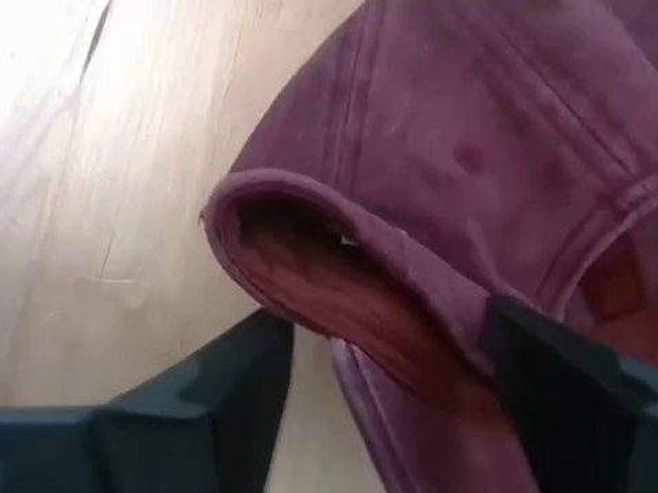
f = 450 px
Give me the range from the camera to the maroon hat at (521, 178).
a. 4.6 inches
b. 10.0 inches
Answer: a
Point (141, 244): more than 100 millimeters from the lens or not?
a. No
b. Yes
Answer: b
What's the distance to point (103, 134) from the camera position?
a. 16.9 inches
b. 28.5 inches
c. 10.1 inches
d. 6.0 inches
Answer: d
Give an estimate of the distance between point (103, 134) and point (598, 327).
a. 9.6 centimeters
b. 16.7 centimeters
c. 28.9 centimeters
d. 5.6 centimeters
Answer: b
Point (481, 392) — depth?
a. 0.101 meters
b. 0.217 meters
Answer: a
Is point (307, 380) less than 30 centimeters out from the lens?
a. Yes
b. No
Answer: a
